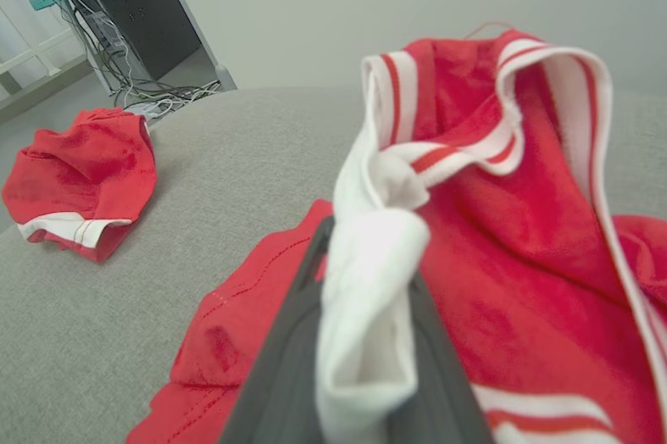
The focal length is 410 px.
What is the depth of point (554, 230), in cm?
12.2
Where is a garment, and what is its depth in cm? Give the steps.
Position in the image: (83, 174)
Opposite edges: (17, 156), (148, 200)
Apparent span = sqrt((148 - 17)**2 + (200 - 156)**2) = 138 px
True span ~ 11.4 cm
Distance from the camera = focal length * true span / apparent span = 410 * 11.4 / 138 = 33.9 cm
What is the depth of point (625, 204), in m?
0.192
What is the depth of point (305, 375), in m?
0.065
